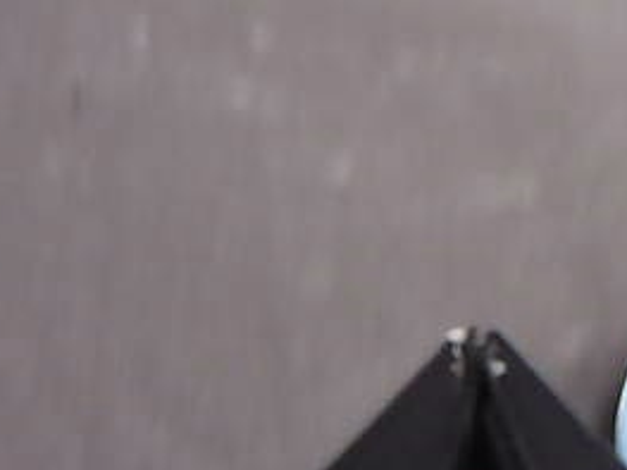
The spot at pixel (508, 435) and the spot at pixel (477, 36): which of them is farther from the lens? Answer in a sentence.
Measured from the camera, the farther of the spot at pixel (508, 435) and the spot at pixel (477, 36) is the spot at pixel (477, 36).
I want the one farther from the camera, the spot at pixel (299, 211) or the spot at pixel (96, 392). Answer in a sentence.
Checking the spot at pixel (299, 211) against the spot at pixel (96, 392), the farther from the camera turns out to be the spot at pixel (299, 211).
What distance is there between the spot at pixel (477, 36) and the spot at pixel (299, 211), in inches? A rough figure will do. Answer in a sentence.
Going straight from the spot at pixel (477, 36) to the spot at pixel (299, 211) covers 9in.
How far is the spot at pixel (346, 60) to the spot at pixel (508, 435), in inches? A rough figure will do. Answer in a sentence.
The real-world distance between the spot at pixel (346, 60) and the spot at pixel (508, 435) is approximately 20in.
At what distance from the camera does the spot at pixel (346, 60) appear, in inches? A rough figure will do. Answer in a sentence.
The spot at pixel (346, 60) has a depth from the camera of 23in.
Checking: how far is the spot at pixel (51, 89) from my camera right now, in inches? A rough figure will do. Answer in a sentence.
The depth at the spot at pixel (51, 89) is 20in.
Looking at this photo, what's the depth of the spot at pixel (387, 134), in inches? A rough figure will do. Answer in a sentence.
From where the picture was taken, the spot at pixel (387, 134) is about 20in away.
